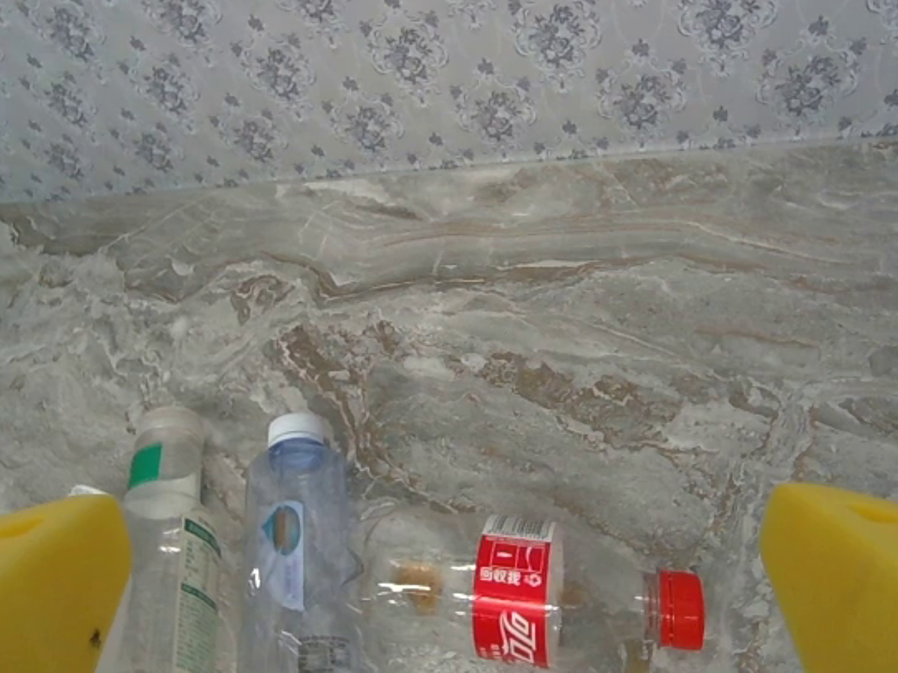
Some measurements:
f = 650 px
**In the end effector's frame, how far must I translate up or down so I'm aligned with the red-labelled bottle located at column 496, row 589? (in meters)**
0.162 meters down

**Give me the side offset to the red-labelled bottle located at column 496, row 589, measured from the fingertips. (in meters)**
0.024 meters to the right

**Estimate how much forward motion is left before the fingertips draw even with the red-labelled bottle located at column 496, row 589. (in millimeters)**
119 millimeters

